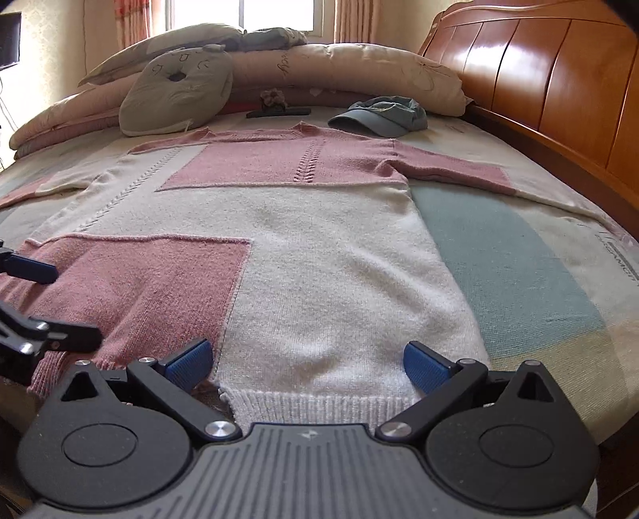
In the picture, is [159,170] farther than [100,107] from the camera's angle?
No

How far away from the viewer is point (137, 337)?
0.491 feet

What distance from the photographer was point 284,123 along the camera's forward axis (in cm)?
58.7

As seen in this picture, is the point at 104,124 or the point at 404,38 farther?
the point at 404,38

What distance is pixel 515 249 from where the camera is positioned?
226 millimetres

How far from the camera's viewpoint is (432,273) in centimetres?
19.0

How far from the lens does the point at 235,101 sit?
0.763 metres

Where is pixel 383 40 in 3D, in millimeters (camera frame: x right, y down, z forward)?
(614, -1930, 1835)

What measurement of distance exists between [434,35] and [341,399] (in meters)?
1.822

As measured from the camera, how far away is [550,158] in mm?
497

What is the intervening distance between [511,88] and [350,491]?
102.2 centimetres

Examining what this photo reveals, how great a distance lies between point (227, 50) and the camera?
72.7 centimetres

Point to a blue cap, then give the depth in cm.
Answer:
(380, 115), 54.9 cm

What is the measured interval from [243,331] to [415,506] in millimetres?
135

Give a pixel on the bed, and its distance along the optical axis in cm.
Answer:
(519, 255), 22.0 cm

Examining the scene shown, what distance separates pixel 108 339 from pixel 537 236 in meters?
0.384

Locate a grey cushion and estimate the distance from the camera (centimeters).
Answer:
[175,96], 58.4 centimeters

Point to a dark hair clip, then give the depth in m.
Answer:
(275, 109), 0.682 m

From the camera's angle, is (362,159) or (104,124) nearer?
(362,159)

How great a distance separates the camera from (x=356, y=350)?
0.151 m

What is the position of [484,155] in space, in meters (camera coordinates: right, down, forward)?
(0.351, -0.239, 0.490)
